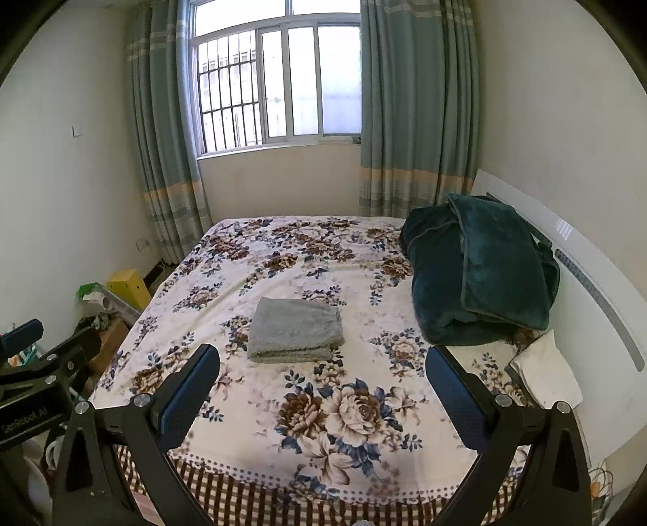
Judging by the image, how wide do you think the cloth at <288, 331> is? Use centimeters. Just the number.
31.7
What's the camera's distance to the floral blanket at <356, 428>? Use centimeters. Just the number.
59.1
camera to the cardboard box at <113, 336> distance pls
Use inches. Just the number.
45.6
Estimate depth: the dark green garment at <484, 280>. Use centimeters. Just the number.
68.5
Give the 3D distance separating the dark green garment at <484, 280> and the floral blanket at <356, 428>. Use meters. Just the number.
0.602
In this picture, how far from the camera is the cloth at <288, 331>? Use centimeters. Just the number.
80.3
